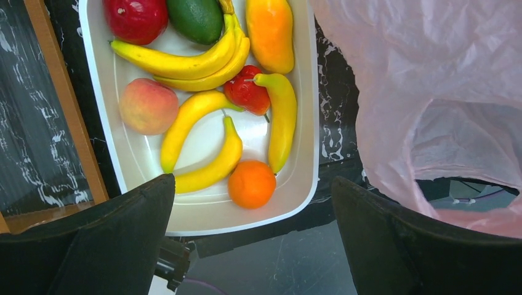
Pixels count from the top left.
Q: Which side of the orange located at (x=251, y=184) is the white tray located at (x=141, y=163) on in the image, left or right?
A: Left.
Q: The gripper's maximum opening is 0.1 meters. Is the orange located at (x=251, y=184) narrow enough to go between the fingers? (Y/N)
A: Y.
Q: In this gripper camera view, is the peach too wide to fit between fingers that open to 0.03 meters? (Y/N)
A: Y.
